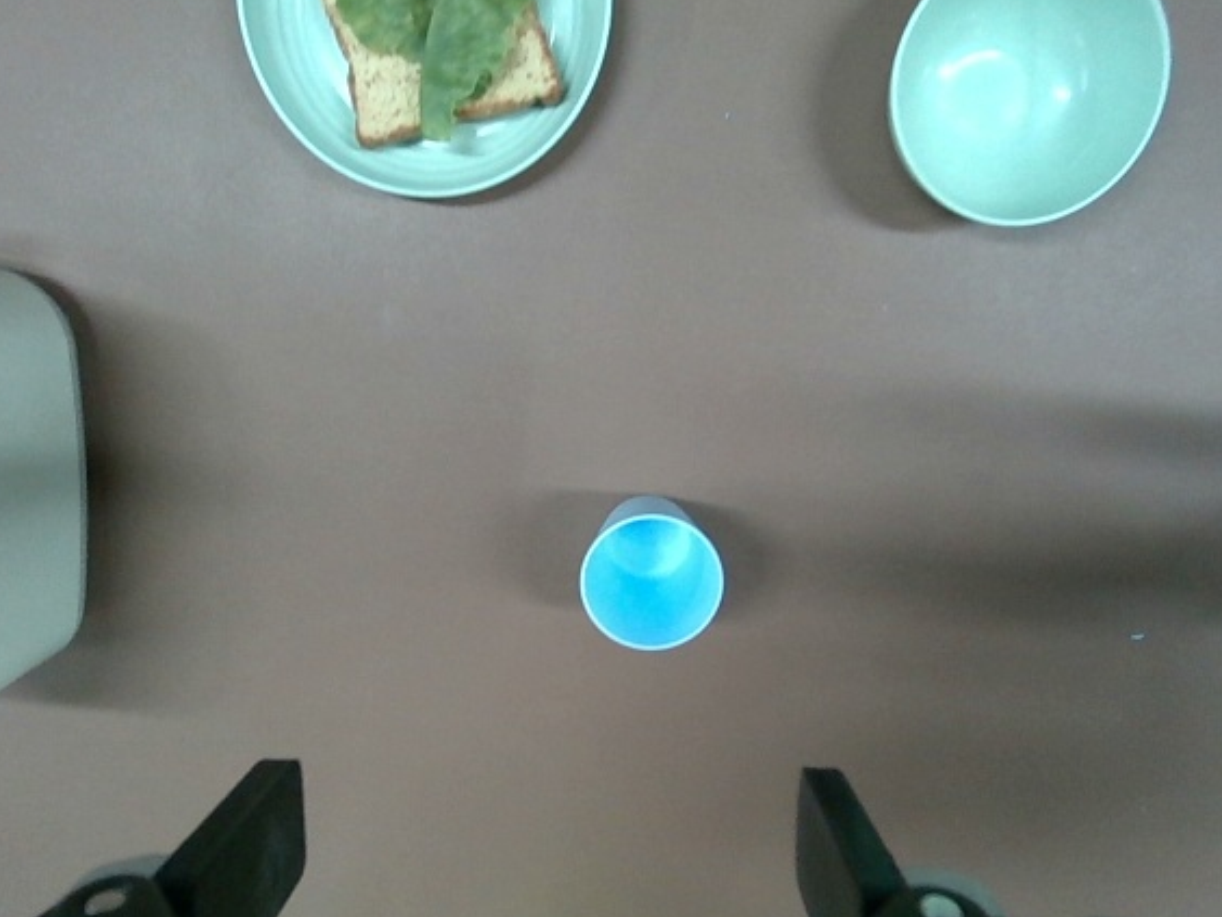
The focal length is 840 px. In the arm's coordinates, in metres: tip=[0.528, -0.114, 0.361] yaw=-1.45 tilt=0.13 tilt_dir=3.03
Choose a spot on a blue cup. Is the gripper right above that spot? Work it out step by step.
Blue cup: pixel (653, 571)
Spot straight below the gripper: (606, 469)
Offset right in the image ~ 0.029 m
Offset up in the image ~ -0.066 m
Image right, in the arm's axes = (cos(yaw), sin(yaw)) = (cos(-1.45), sin(-1.45)) = (0.121, -0.993)
Image up, in the arm's axes = (-sin(yaw), cos(yaw)) = (0.993, 0.121)
Move = offset right * image right + offset up * image up = 0.029 * (0.121, -0.993) + (-0.066) * (0.993, 0.121) = (-0.062, -0.037) m
Goal = tip + move = (0.528, -0.114) + (-0.062, -0.037) = (0.466, -0.151) m
Length of the move = sqrt((-0.062)**2 + (-0.037)**2) = 0.072 m
Lined up (within 0.02 m)? 0.072 >= 0.02, so no
